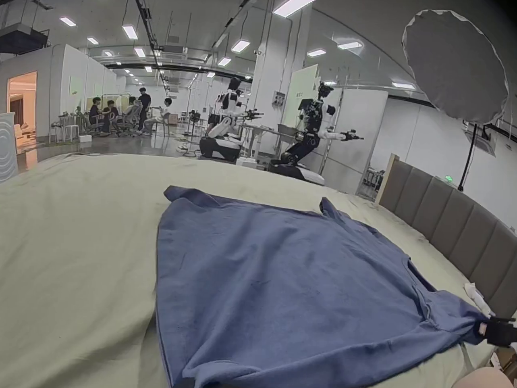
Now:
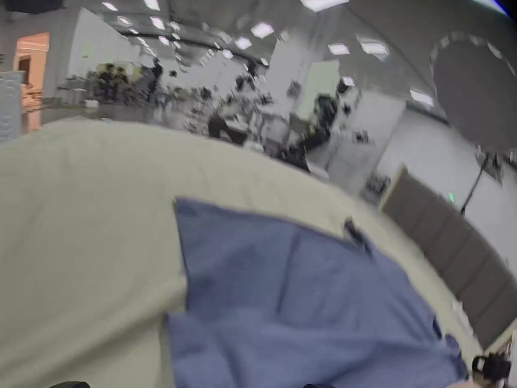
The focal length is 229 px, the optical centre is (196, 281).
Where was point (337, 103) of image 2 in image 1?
[321, 105]
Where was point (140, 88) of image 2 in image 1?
[130, 118]
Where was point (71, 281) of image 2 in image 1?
[46, 313]
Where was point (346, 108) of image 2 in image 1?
[330, 108]
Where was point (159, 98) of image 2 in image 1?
[151, 126]
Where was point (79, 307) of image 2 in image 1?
[51, 336]
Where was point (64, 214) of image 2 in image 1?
[45, 251]
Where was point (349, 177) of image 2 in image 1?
[344, 176]
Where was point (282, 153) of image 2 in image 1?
[275, 164]
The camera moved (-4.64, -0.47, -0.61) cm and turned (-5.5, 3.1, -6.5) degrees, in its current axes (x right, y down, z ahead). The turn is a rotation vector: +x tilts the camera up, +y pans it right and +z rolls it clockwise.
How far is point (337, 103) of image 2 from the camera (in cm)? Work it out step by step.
Same point in image 1: (321, 105)
Lens distortion: too large to triangulate
Depth ≈ 172.9 cm
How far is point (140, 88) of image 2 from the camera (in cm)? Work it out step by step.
Same point in image 1: (130, 118)
Lens distortion: too large to triangulate
Depth ≈ 479.1 cm
